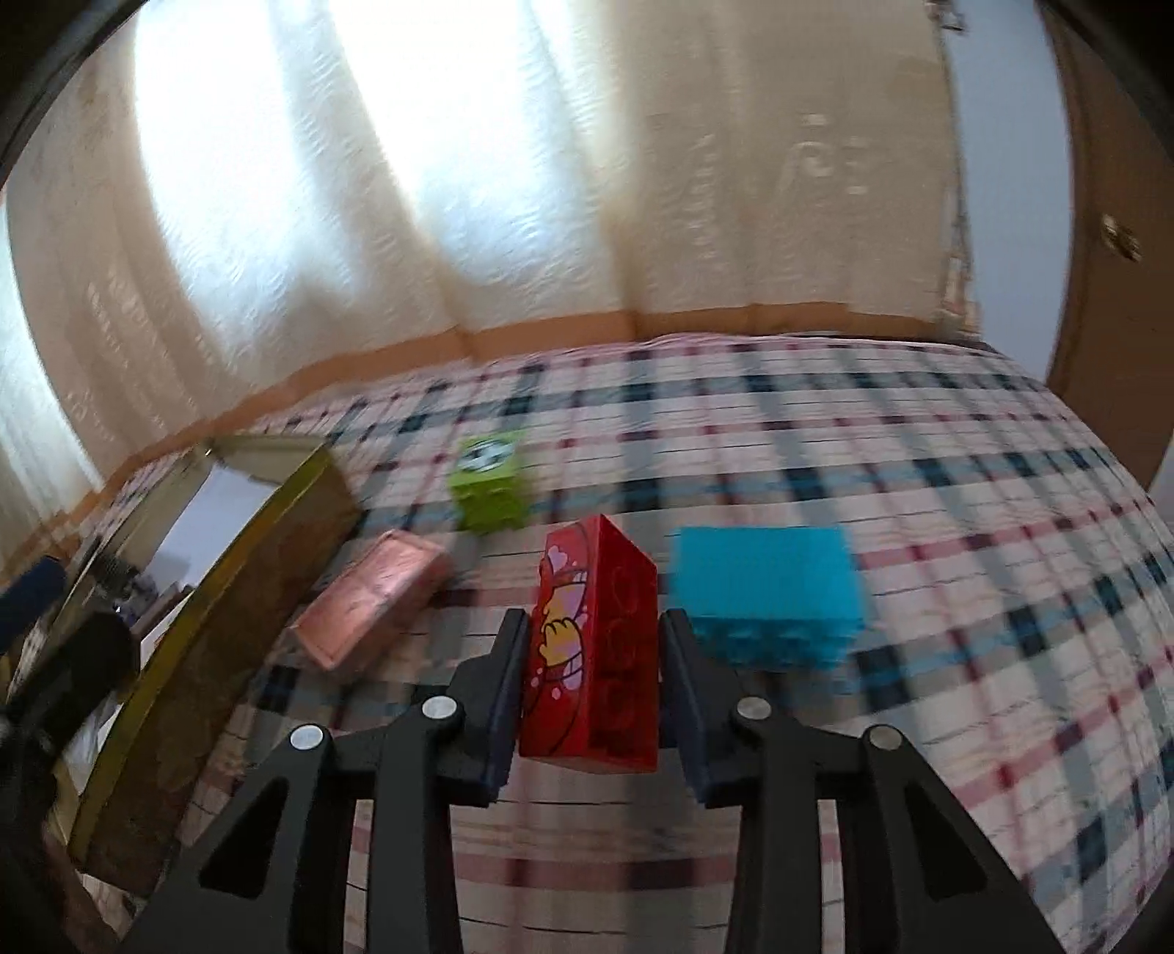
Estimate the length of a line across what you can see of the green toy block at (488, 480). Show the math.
Real span ≈ 4.8 cm
Edge pixels: (480, 438), (498, 532)
Apparent span = sqrt((498 - 480)^2 + (532 - 438)^2) = 96 px
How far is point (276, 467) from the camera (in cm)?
25.4
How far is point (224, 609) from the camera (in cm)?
14.8
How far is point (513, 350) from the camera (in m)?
0.37
